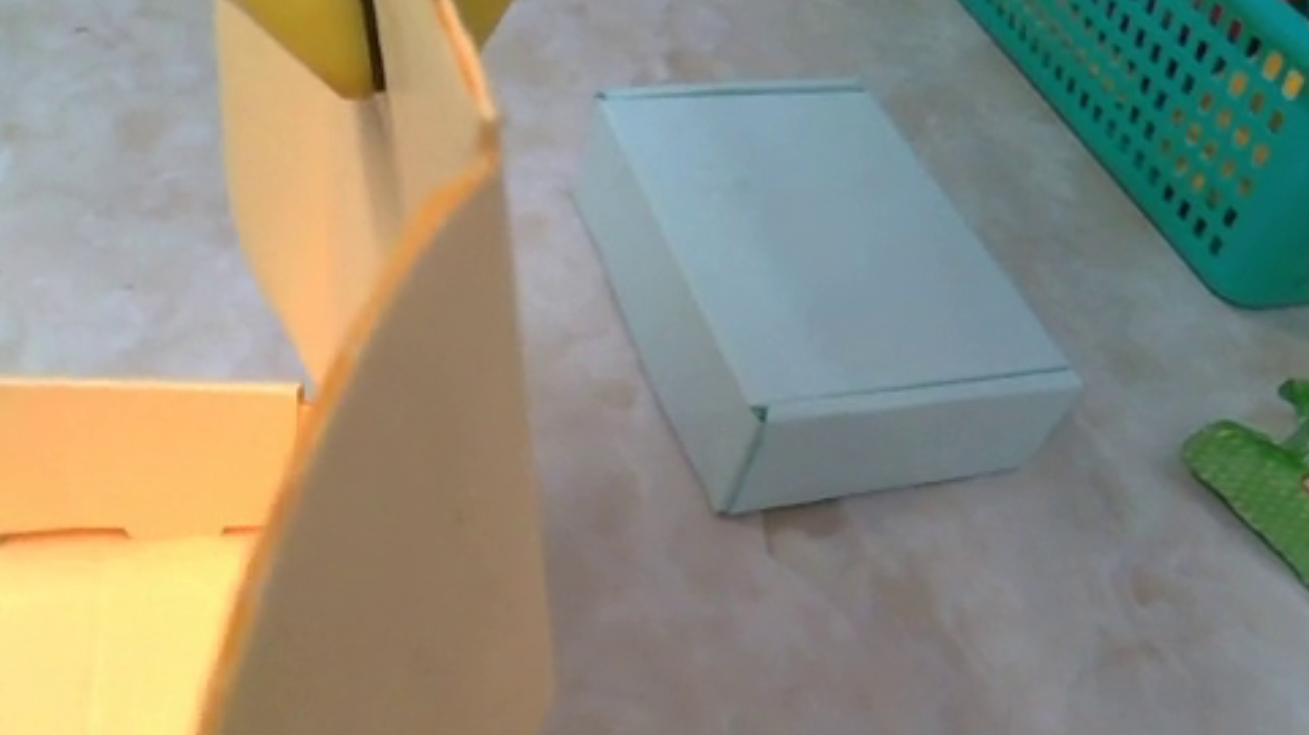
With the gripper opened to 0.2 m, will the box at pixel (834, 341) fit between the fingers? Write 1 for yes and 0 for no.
1
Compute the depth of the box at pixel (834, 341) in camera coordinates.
Its depth is about 29.5 cm.
